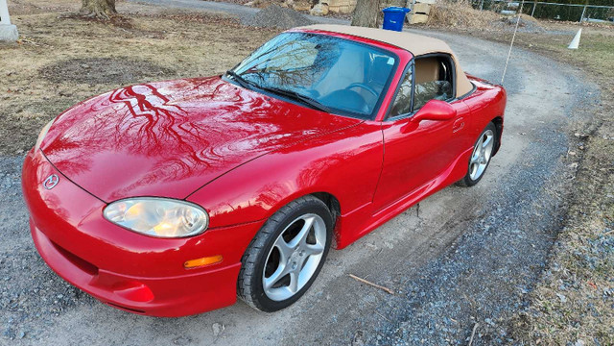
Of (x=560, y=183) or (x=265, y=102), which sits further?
(x=560, y=183)

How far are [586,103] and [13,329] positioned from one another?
890 cm

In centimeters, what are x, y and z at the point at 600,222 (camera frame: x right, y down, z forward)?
(257, 43, 386)

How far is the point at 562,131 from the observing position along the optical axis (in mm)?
6387

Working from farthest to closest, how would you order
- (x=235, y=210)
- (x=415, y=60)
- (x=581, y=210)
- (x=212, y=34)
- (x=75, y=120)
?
1. (x=212, y=34)
2. (x=581, y=210)
3. (x=415, y=60)
4. (x=75, y=120)
5. (x=235, y=210)

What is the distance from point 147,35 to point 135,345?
994 cm

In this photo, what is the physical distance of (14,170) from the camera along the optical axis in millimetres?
3877

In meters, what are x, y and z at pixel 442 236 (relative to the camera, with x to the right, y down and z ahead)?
(1.11, 0.52, 3.57)

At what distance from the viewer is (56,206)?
2.13 meters

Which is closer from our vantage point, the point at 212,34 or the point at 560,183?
the point at 560,183

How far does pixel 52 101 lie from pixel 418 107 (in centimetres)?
458

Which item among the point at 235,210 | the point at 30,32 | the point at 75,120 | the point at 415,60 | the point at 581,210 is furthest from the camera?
the point at 30,32

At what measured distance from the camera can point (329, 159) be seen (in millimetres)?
2520

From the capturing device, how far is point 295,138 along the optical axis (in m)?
2.52

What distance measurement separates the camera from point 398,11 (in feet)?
25.5

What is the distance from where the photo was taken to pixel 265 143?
2434mm

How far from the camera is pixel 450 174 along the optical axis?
3.87 m

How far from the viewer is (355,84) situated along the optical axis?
3.11 meters

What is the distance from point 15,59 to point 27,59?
17 cm

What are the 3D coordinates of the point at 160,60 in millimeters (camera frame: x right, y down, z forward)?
(-2736, -2108, 8211)

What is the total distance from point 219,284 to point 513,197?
3.29 metres

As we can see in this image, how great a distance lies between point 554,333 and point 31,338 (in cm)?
292

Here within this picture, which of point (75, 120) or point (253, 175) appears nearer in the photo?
point (253, 175)
